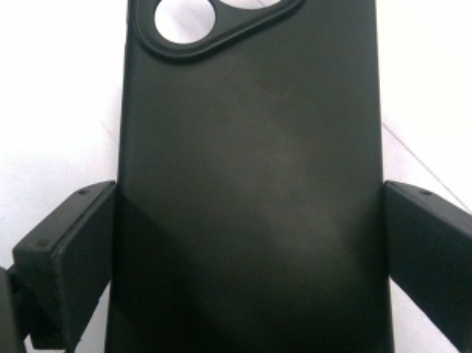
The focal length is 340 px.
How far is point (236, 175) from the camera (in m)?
0.084
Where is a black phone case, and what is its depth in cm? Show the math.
Position in the image: (251, 267)
Opposite edges: (119, 183), (380, 183)
Size in pixels = 380 - 119 = 261 px
Actual size ≈ 6.7 cm
Depth = focal length * actual size / size in pixels = 340 * 6.7 / 261 = 8.7 cm
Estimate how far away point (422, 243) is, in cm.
7.3
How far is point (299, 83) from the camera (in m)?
0.087
